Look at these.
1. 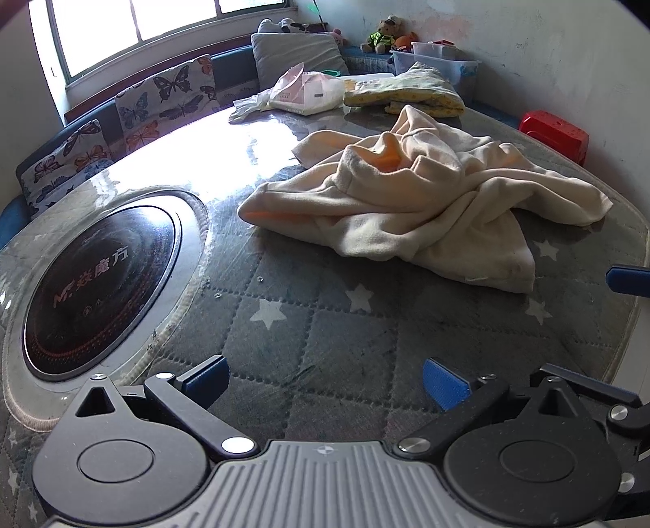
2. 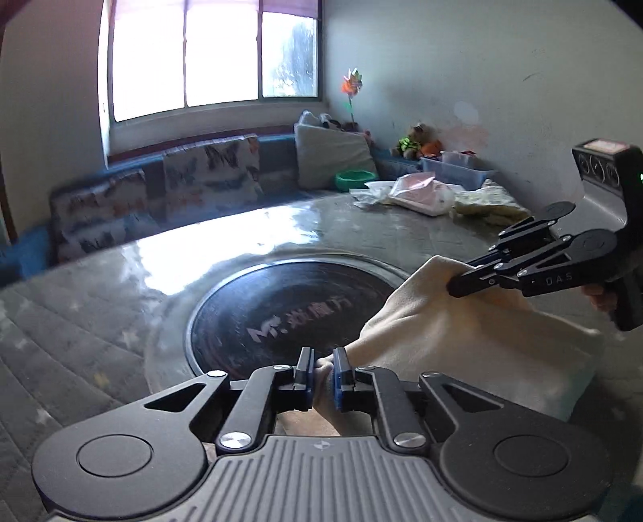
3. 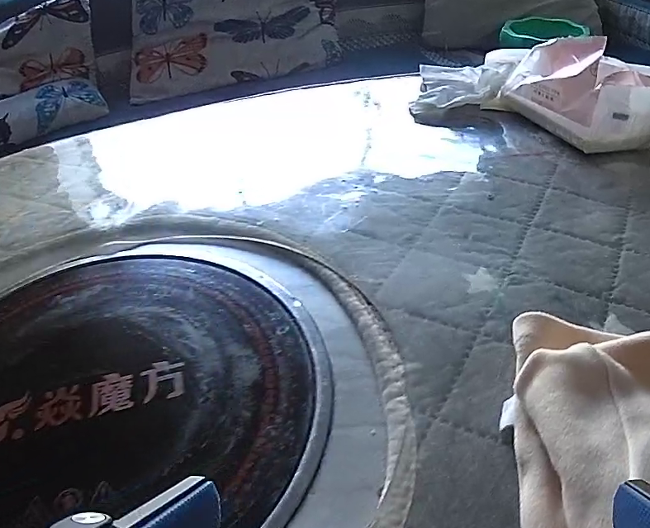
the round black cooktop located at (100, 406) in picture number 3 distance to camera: 26.1cm
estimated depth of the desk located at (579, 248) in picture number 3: 32.6cm
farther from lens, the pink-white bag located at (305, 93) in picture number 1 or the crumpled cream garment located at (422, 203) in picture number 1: The pink-white bag
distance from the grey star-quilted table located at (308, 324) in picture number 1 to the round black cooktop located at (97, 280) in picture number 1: 23.2cm
